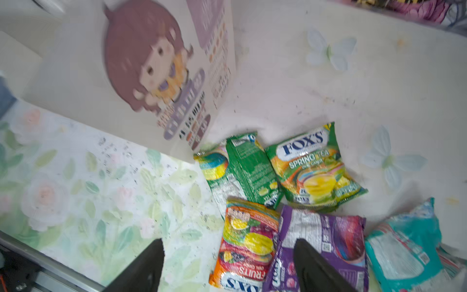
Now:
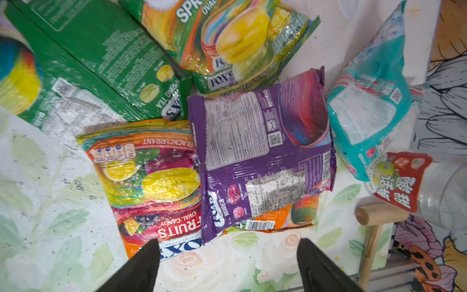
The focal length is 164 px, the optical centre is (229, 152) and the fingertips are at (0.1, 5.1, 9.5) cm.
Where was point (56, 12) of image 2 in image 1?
[243, 152]
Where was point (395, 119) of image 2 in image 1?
[424, 275]
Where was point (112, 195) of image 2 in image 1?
[228, 234]
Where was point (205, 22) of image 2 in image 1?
[301, 171]
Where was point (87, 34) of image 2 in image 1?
[249, 162]
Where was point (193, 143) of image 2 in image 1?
[277, 227]
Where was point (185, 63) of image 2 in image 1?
[285, 184]
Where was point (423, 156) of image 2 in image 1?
out of view
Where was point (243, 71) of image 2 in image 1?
[314, 200]
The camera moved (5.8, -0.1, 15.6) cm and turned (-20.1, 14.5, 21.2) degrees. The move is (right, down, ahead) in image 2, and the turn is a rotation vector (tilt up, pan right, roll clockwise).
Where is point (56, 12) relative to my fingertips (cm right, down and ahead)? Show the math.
Same point in image 1: (243, 152)
Lens distortion: small
With the camera's turn undone = (243, 152) rotated by (20.1, -14.5, -21.2) degrees = (189, 95)
Disparity in x = 189 - 56 = 133 px
Pixels from centre = 189 - 229 = -40 px
Depth = (focal length · move right - pixels from centre · move ahead) / disparity = (164 · 5.8 - (-40) · 15.6) / 133 = (951.2 - (-624)) / 133 = 1575.2 / 133 = 11.8 cm
Right of the camera ≈ -12.4 cm
Down from the camera ≈ -9.4 cm
Offset = (right, down, depth) - fingertips = (-12.4, -9.4, 11.8) - (0.1, 5.1, 9.5) = (-12.5, -14.5, 2.3) cm
Between the fingers? no
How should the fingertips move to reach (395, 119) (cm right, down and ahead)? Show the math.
Same point in image 1: (424, 275)
Lens distortion: small
With the camera's turn undone = (424, 275) rotated by (20.1, -14.5, -21.2) degrees = (346, 140)
Disparity in x = 346 - 395 = -49 px
Pixels from centre = 346 - 229 = 117 px
Depth = (focal length · move right - pixels from centre · move ahead) / disparity = (164 · 5.8 - 117 · 15.6) / (-49) = (951.2 - 1825.2) / (-49) = -874 / (-49) = 17.8 cm
Right of the camera ≈ 18.1 cm
Down from the camera ≈ -3.4 cm
Offset = (right, down, depth) - fingertips = (18.1, -3.4, 17.8) - (0.1, 5.1, 9.5) = (18.0, -8.5, 8.3) cm
Between the fingers? no
